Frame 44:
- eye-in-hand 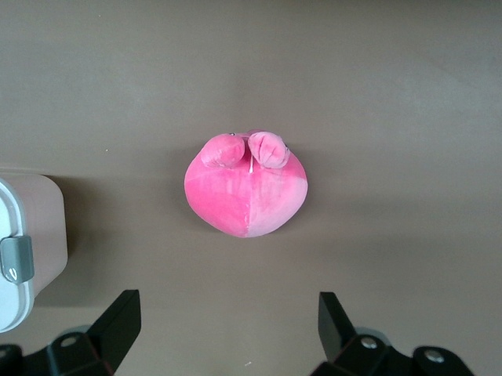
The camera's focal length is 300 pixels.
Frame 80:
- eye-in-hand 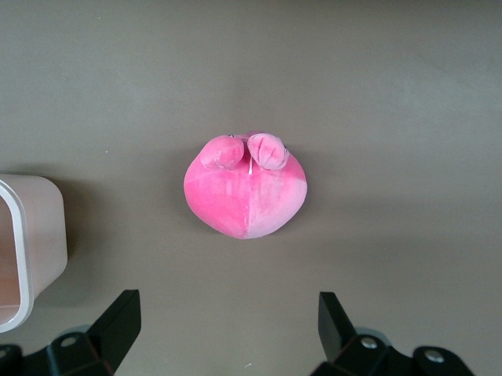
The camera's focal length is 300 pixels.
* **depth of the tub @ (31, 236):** 43 cm
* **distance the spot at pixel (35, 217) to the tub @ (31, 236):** 3 cm
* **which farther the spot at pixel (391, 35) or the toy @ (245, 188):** the spot at pixel (391, 35)
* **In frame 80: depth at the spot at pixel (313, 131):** 53 cm
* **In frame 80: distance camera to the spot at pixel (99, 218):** 56 cm
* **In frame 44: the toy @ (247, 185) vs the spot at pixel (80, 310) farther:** the spot at pixel (80, 310)
